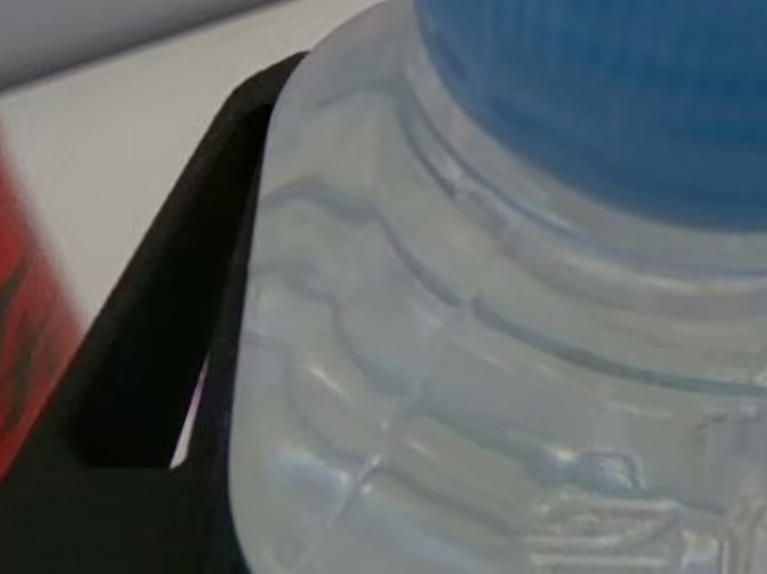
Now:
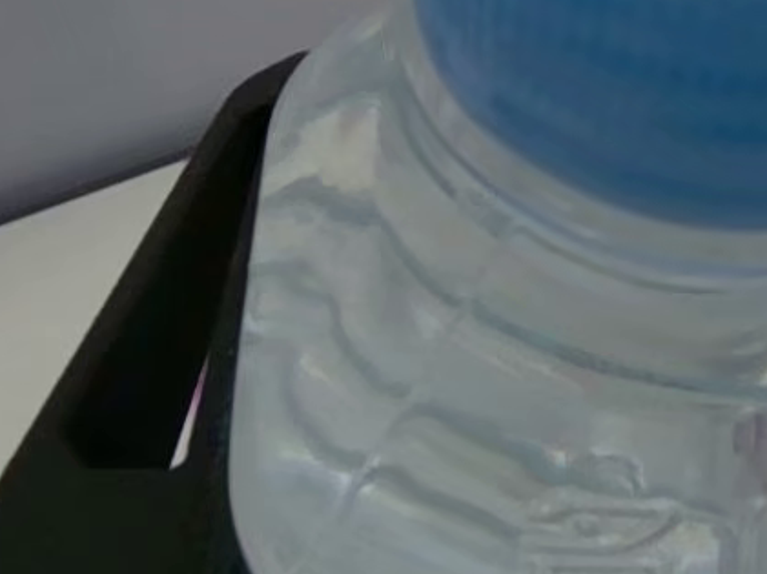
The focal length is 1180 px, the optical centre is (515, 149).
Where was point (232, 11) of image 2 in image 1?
out of view
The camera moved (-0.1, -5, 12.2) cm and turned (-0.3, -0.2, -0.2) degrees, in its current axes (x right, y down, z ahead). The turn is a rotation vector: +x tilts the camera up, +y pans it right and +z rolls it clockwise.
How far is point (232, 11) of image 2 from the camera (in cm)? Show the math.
In image 1: out of view, so can't triangulate
Estimated depth ≈ 26.2 cm
